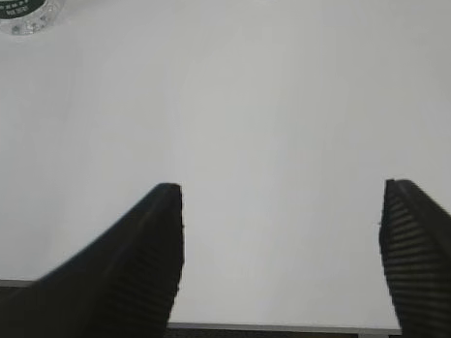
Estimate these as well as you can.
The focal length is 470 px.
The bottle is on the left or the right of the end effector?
left
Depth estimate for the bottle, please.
16.6 inches
